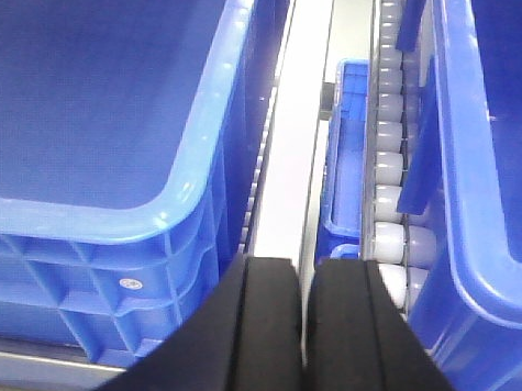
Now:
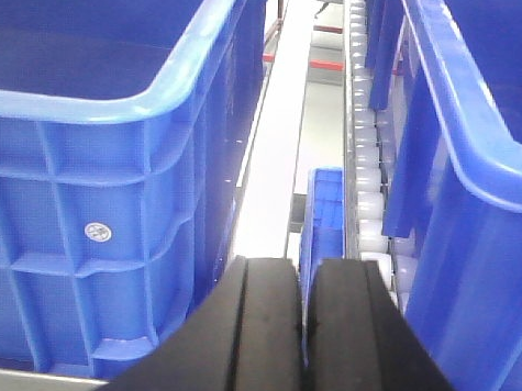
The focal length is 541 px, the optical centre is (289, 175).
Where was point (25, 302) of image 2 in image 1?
[74, 323]
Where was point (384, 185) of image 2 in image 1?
[404, 140]
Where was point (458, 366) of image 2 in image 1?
[449, 381]
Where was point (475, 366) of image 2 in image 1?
[463, 384]
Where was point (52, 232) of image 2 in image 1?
[90, 283]
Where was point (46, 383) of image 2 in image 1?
[98, 370]
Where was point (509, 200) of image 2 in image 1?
[495, 316]
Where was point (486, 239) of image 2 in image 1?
[477, 318]
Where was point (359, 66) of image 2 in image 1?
out of view
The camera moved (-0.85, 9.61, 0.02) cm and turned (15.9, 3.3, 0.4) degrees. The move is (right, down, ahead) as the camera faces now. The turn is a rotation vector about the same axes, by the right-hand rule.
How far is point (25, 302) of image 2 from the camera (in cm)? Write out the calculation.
Match in image 1: (74, 323)
Lens distortion: small
Corrected for the turn = (74, 323) rotated by (-15.9, -3.3, -0.4) degrees = (8, 512)
Disparity in y = 512 − 302 = 210 px
Pixels from centre = 512 − 175 = 337 px
Depth = (focal length × move down − pixels from centre × move ahead) ÷ disparity = (541 × 9.61 − 337 × 0.02) ÷ 210 = (5199.01 − 6.74) ÷ 210 = 5192.27 ÷ 210 = 24.7 cm
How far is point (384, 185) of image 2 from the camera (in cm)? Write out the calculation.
Match in image 1: (404, 140)
Lens distortion: small
Corrected for the turn = (404, 140) rotated by (-15.9, -3.3, -0.4) degrees = (374, 291)
Disparity in y = 291 − 185 = 106 px
Pixels from centre = 291 − 175 = 116 px
Depth = (focal length × move down − pixels from centre × move ahead) ÷ disparity = (541 × 9.61 − 116 × 0.02) ÷ 106 = (5199.01 − 2.32) ÷ 106 = 5196.69 ÷ 106 = 49.0 cm
